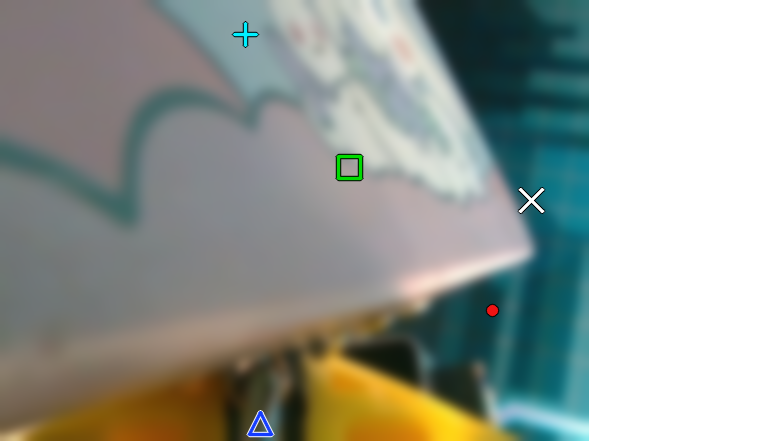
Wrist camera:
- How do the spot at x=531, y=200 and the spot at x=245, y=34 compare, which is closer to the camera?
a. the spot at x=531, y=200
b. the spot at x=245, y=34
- b. the spot at x=245, y=34
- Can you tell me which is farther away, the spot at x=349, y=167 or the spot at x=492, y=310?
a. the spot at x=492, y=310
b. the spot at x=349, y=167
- a. the spot at x=492, y=310
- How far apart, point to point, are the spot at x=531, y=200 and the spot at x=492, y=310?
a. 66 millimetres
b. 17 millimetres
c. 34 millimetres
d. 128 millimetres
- d. 128 millimetres
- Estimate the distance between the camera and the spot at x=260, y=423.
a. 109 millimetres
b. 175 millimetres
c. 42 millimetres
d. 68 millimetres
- d. 68 millimetres
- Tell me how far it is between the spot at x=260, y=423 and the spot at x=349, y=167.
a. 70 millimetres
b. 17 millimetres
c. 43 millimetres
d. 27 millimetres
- c. 43 millimetres
